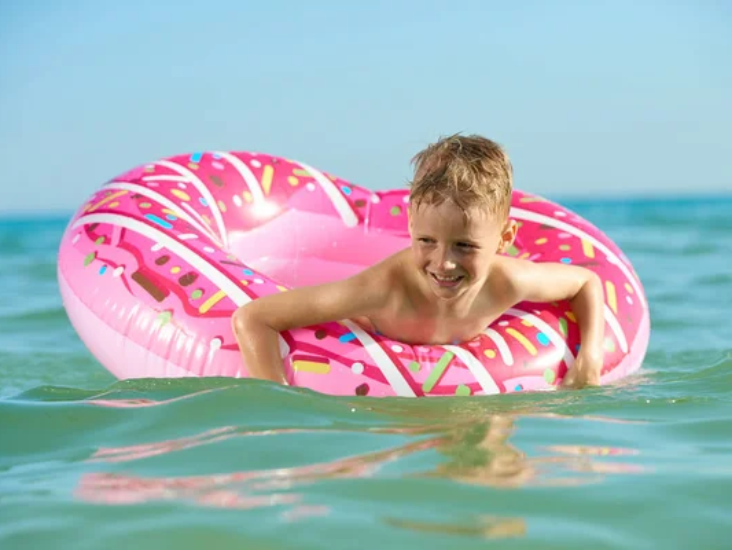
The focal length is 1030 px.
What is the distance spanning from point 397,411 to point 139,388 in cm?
84

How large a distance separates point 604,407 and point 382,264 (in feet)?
2.63

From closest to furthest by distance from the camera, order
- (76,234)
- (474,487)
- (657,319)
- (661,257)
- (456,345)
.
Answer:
(474,487), (456,345), (76,234), (657,319), (661,257)

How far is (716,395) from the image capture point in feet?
10.4

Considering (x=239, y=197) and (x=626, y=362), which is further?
(x=239, y=197)

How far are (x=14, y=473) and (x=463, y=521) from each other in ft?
3.56

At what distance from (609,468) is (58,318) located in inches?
207

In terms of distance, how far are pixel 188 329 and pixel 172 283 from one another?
21 centimetres

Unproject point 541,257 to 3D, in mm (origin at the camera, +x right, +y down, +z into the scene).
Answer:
(673, -66, 3956)

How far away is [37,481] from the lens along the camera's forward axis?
7.44 ft

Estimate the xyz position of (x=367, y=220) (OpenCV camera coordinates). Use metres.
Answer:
(0.01, -0.24, 4.60)

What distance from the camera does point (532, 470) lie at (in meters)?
2.23

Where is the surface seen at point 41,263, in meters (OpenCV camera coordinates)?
(-4.03, -0.15, 12.82)

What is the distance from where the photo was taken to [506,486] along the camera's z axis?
211 cm

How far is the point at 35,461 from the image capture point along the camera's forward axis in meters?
2.46

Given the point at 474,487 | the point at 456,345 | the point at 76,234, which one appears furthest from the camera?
the point at 76,234

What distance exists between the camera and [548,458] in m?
2.34

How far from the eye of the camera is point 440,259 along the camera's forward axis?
299 cm

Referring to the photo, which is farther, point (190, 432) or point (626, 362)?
point (626, 362)

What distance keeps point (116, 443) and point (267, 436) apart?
0.38 meters

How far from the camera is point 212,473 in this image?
7.40ft

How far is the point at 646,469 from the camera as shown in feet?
7.41

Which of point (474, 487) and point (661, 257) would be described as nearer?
point (474, 487)
